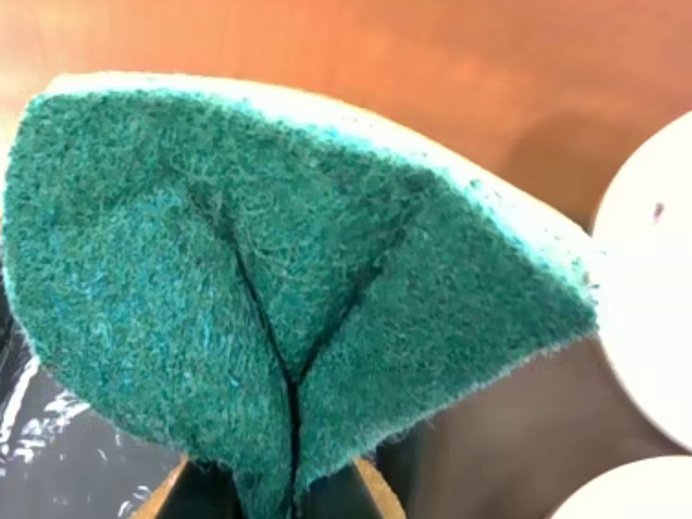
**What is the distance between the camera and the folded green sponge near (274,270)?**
7.4 cm or so.

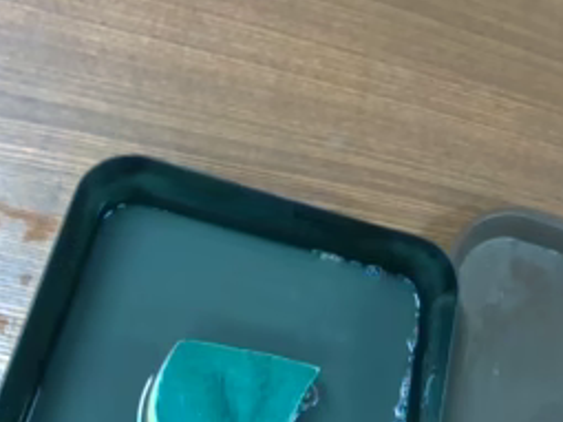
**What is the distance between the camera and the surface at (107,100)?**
41.6 cm or so.

